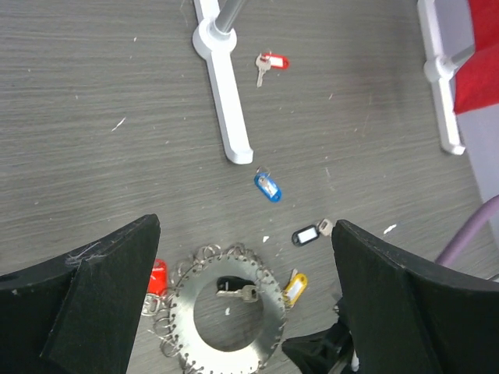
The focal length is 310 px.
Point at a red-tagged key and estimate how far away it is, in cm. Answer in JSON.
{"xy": [158, 284], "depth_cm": 35.5}
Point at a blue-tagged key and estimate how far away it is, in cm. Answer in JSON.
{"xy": [263, 182], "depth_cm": 43.4}
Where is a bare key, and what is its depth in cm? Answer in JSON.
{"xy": [248, 292], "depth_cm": 39.7}
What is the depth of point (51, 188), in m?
0.333
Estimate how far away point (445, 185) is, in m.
0.595
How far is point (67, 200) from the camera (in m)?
0.337
